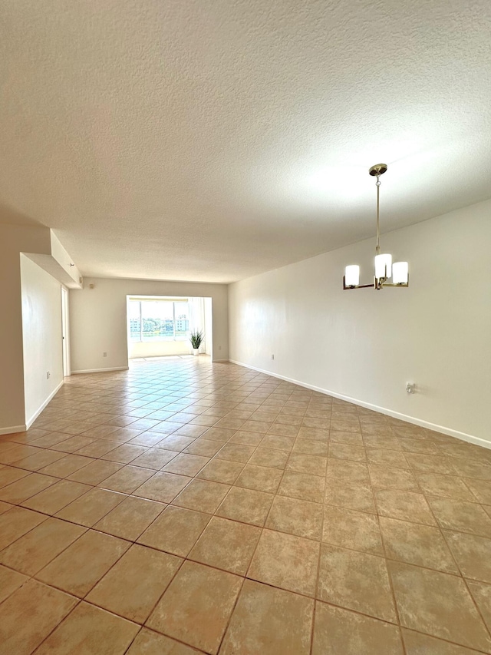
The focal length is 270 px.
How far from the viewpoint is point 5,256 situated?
3.19 m

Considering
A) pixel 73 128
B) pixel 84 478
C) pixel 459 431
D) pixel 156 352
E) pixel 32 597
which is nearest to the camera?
pixel 32 597

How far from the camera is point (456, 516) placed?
1838 millimetres

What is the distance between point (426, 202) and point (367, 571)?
3.05 meters

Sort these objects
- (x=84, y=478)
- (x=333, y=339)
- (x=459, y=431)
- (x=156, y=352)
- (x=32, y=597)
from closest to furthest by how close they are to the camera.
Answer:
(x=32, y=597) < (x=84, y=478) < (x=459, y=431) < (x=333, y=339) < (x=156, y=352)

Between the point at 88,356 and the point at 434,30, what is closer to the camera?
the point at 434,30

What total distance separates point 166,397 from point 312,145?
4.33 metres

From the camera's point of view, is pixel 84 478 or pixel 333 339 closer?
pixel 84 478

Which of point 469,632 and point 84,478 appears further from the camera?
point 84,478

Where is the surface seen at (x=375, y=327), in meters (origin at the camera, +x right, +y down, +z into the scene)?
(1.84, 0.00, 3.83)

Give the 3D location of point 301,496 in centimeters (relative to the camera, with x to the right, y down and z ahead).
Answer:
(43, 128, 206)

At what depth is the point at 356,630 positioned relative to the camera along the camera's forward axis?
3.79 feet

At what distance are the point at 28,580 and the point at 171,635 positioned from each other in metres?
0.84

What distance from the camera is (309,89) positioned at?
1325 millimetres

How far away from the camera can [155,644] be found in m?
1.10

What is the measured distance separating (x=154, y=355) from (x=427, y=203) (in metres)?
9.20

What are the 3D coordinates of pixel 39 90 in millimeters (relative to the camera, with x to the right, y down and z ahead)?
(-990, -1139, 1301)

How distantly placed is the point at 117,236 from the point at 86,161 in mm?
1834

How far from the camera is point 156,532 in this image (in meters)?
1.71

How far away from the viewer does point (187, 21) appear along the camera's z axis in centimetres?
102

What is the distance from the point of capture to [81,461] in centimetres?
258

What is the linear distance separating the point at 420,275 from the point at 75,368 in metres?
7.62

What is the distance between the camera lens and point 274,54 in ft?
3.78
